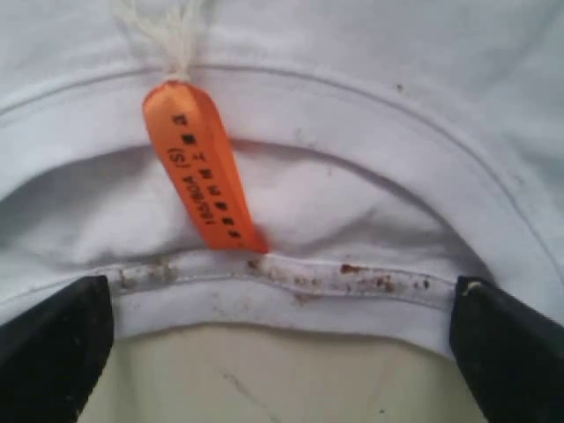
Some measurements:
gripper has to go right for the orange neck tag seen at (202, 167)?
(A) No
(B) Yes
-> (A) No
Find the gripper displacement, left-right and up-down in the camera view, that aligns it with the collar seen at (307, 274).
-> 0.6 centimeters to the right, 0.5 centimeters up.
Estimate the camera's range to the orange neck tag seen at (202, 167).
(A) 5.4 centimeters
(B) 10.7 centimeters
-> (B) 10.7 centimeters
